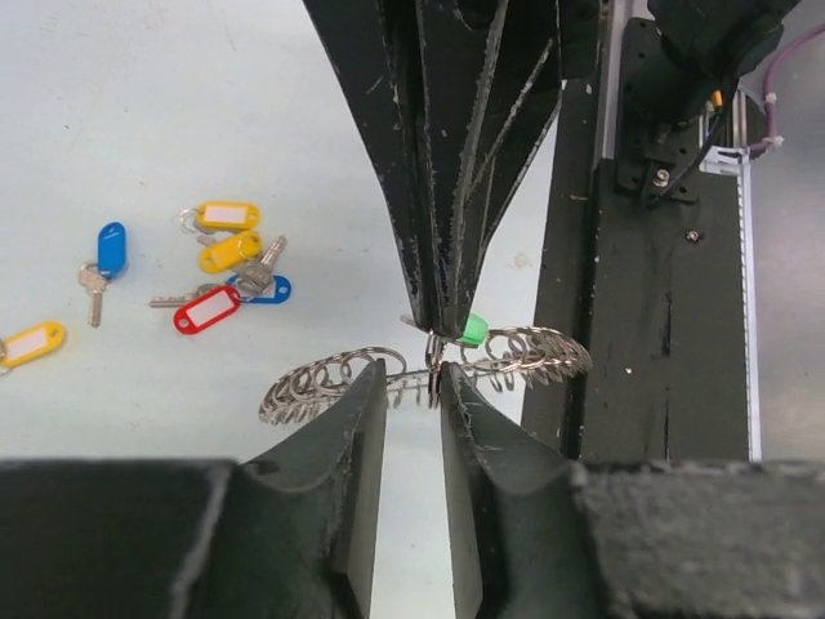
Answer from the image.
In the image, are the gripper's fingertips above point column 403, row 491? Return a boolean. True.
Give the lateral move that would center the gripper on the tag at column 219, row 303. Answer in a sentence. Measured sideways from the fingers, the position of the tag at column 219, row 303 is 138 mm left.
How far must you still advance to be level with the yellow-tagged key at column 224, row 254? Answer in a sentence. The along-axis distance from the fingertips to the yellow-tagged key at column 224, row 254 works out to 191 mm.
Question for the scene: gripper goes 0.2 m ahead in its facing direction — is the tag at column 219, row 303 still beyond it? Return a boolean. False
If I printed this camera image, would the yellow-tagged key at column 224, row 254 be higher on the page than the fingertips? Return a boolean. True.
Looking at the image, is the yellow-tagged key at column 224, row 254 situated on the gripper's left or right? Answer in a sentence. To bring the tool in line with the yellow-tagged key at column 224, row 254, nudge it left.
